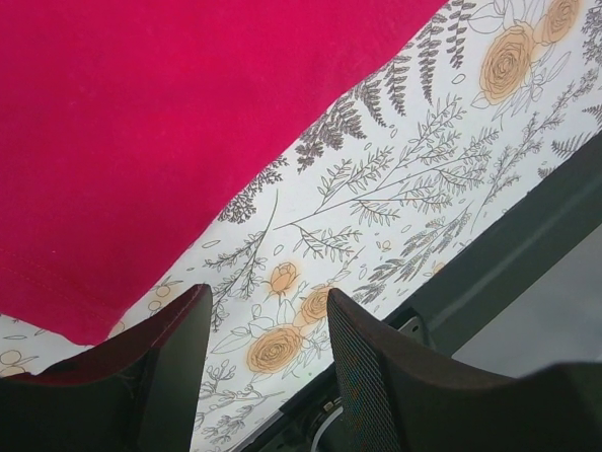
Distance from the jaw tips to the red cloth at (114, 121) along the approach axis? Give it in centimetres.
4.6
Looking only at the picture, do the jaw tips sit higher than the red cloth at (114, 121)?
no
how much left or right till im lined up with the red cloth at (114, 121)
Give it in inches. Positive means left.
2.2
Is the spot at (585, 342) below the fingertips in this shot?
yes
